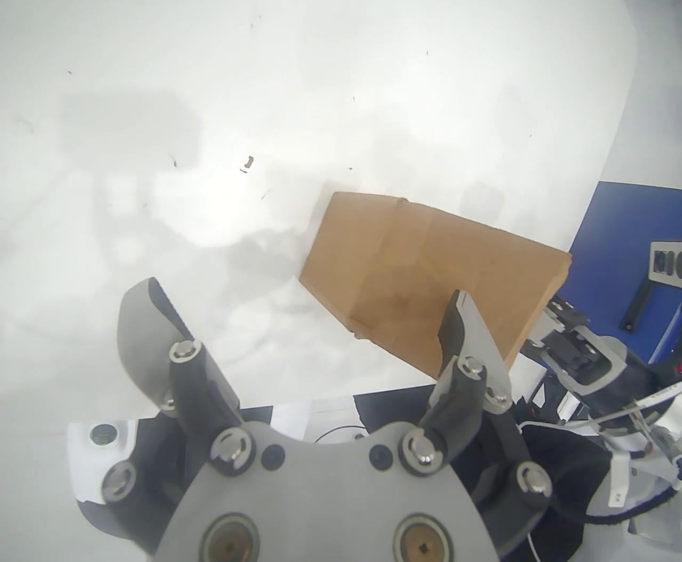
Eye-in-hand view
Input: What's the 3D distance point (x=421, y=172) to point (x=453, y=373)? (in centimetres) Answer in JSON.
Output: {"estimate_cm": 20.2}
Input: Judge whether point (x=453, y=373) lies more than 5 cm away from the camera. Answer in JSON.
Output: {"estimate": true}
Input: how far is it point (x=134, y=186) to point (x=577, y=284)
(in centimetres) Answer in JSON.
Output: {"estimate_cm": 69.9}
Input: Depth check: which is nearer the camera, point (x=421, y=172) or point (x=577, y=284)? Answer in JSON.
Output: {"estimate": "point (x=421, y=172)"}
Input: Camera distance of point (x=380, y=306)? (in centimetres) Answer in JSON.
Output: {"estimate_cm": 14.8}
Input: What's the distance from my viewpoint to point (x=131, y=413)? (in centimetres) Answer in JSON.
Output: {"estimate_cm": 19.2}
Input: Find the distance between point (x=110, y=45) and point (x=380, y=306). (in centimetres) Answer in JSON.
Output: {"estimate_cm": 20.3}
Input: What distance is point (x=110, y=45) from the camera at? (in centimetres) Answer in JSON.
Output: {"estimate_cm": 11.8}
